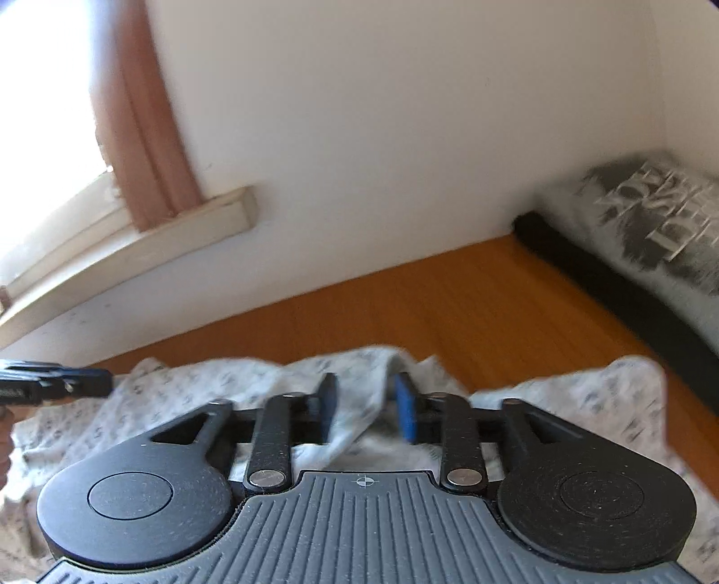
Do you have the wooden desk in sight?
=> yes
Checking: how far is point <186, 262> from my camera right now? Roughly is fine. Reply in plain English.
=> 26 centimeters, roughly.
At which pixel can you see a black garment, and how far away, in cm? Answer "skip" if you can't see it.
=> <606, 278>, 20 centimeters
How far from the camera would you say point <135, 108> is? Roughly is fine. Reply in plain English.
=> Point <135, 108> sits about 18 centimeters away.
